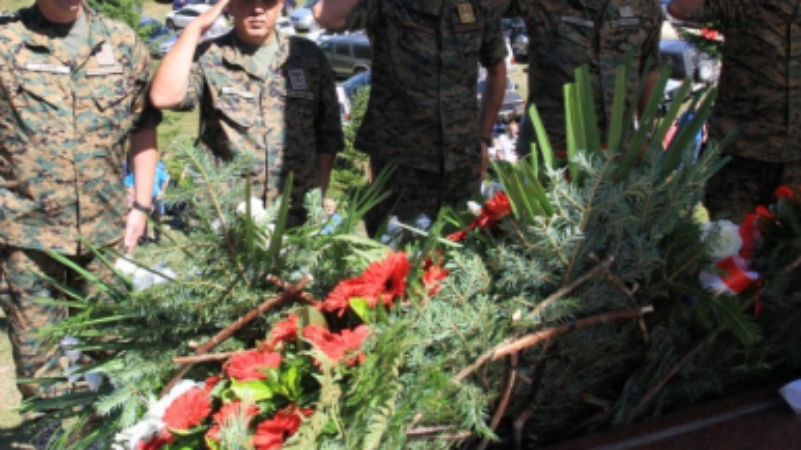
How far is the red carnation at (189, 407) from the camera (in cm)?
169.2
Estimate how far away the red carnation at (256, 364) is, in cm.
171.1
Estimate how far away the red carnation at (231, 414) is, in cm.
162.8
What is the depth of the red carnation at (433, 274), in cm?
192.5
